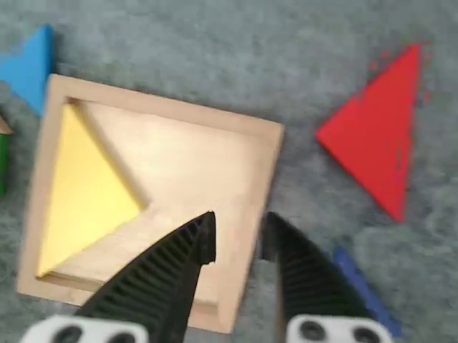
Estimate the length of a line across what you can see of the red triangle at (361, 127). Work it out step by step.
Actual size ≈ 4.8 cm
Endpoints: (323, 123), (412, 133)
Size in the image = √((412 - 323)² + (133 - 123)²) = 90 px
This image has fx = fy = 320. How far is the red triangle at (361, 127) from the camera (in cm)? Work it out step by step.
Distance = focal length × actual size / size in the image = 320 × 4.8 / 90 = 17.1 cm
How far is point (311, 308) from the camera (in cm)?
8.3
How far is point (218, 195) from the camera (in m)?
0.184
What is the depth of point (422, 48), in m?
0.172
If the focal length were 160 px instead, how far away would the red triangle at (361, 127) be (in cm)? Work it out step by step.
Distance = focal length × actual size / size in the image = 160 × 4.8 / 90 = 8.5 cm
